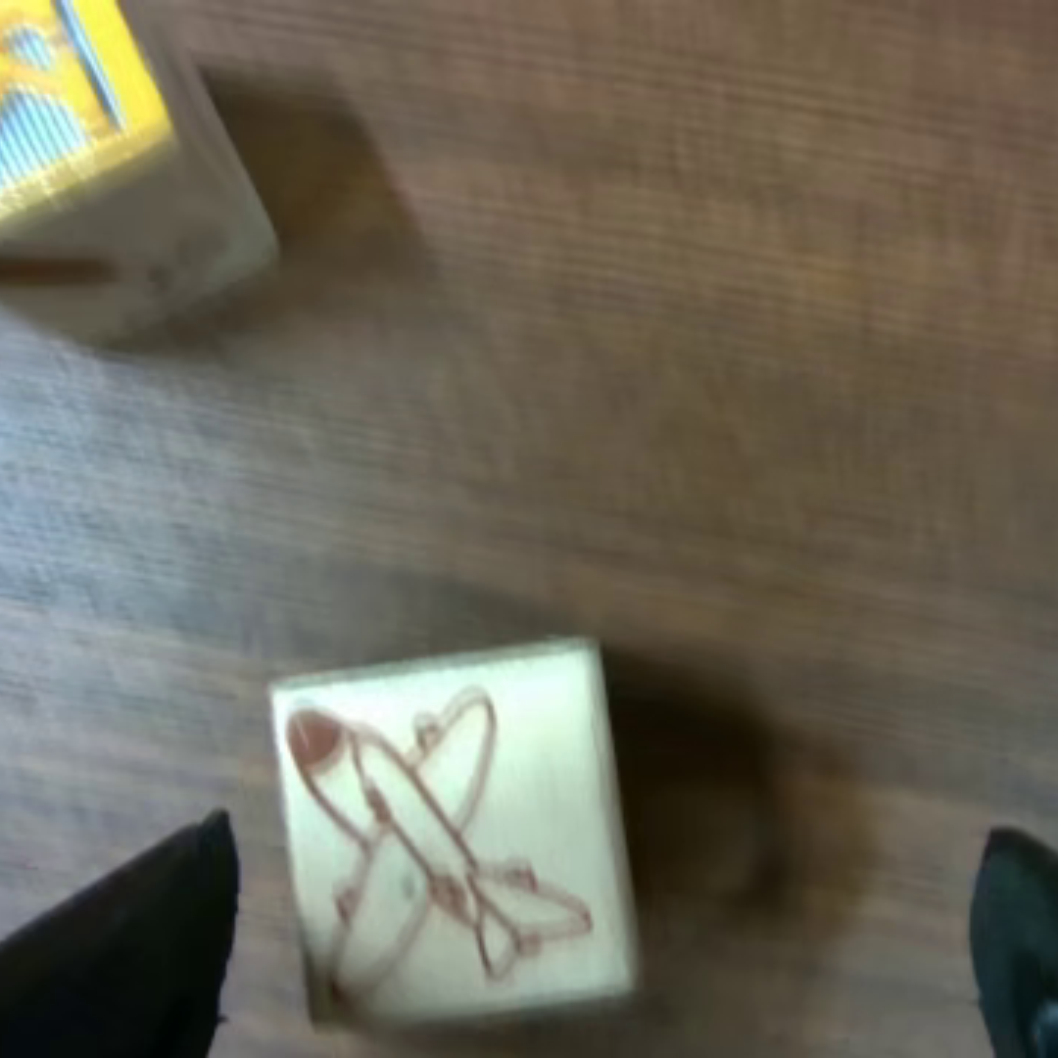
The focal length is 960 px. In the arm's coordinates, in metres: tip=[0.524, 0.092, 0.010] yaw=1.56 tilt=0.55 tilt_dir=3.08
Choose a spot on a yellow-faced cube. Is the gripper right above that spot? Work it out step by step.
Yellow-faced cube: at (42, 163)
Going straight down, the gripper lands at: (603, 875)
Gap right in the image ~ -0.055 m
Gap up in the image ~ 0.068 m
Image right, in the arm's axes = (cos(yaw), sin(yaw)) = (cos(1.56), sin(1.56)) = (0.011, 1.000)
Image up, in the arm's axes = (-sin(yaw), cos(yaw)) = (-1.000, 0.011)
Move = gap right * image right + gap up * image up = -0.055 * (0.011, 1.000) + 0.068 * (-1.000, 0.011) = (-0.069, -0.054) m
Target = tip + move = (0.524, 0.092) + (-0.069, -0.054) = (0.455, 0.038) m
Distance to move = sqrt((-0.069)**2 + (-0.054)**2) = 0.088 m
Lined up (within 0.02 m)? 0.088 >= 0.02, so no
